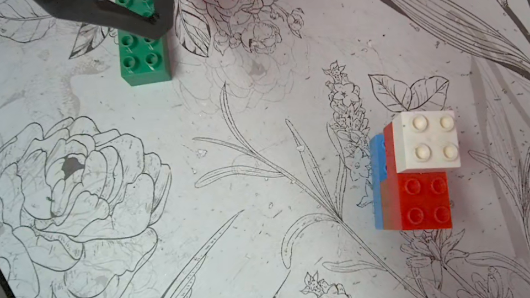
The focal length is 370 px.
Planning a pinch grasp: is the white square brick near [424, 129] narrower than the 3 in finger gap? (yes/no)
Yes
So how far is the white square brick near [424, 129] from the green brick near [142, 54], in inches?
8.1 in
